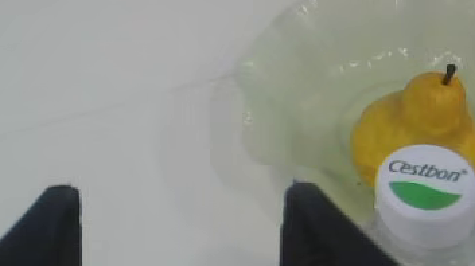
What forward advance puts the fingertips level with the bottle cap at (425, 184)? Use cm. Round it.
9 cm
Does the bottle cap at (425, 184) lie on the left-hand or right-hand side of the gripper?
right
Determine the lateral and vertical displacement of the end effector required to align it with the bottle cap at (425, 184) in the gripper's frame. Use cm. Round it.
right 8 cm; down 4 cm
